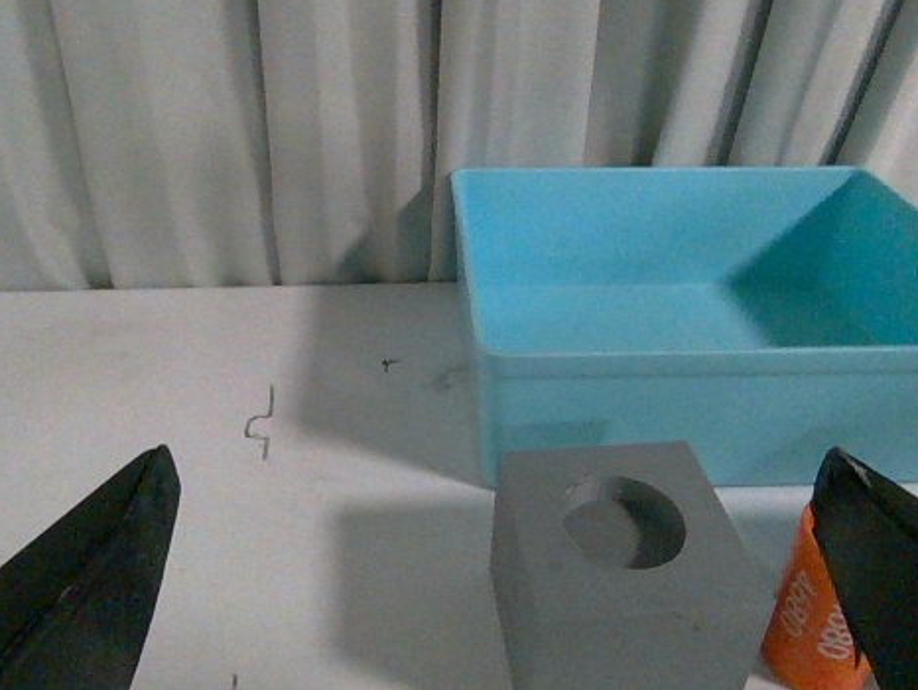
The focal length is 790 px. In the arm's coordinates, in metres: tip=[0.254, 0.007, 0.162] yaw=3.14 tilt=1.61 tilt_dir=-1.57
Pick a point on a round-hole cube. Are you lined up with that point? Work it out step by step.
Round-hole cube: at (619, 614)
Spot straight below the gripper: below the image
Offset right in the image ~ 0.073 m
Offset up in the image ~ 0.117 m
Image right, in the arm's axes = (cos(yaw), sin(yaw)) = (cos(3.14), sin(3.14)) = (-1.000, 0.002)
Image up, in the arm's axes = (-sin(yaw), cos(yaw)) = (-0.002, -1.000)
Move = offset right * image right + offset up * image up = 0.073 * (-1.000, 0.002) + 0.117 * (-0.002, -1.000) = (-0.073, -0.117) m
New position = tip + move = (0.254, 0.007) + (-0.073, -0.117) = (0.181, -0.110) m
Length of the move = sqrt((-0.073)**2 + (-0.117)**2) = 0.138 m
Lined up (within 0.02 m)? 0.138 >= 0.02, so no
